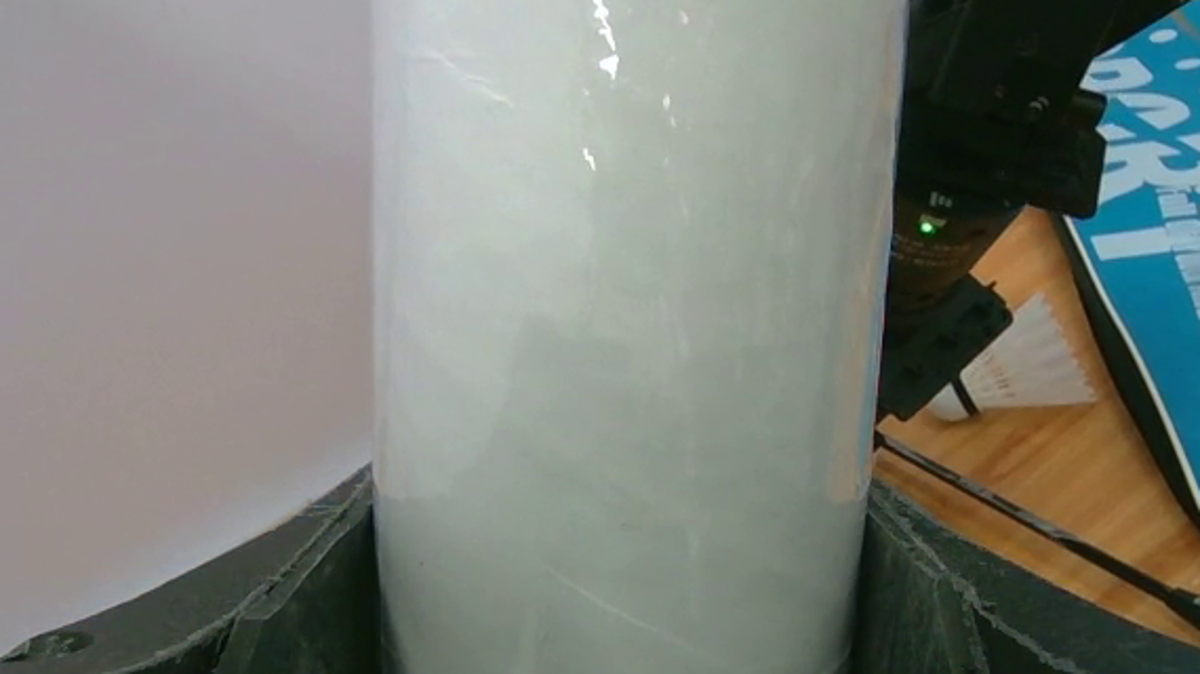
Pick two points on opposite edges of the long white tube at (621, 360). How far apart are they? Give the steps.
True size: about 5.4 cm
Edges: (375, 360), (876, 360)
Size in pixels = 876 - 375 = 501 px
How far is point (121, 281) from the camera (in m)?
0.59
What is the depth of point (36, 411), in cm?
59.8
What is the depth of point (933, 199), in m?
0.25
